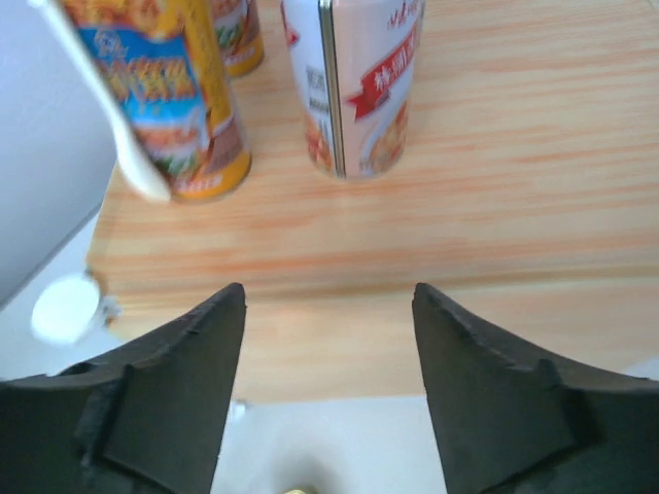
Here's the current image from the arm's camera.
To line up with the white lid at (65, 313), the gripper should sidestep left.
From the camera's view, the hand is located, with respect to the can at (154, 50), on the right.
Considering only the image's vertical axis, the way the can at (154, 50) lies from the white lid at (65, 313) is up.
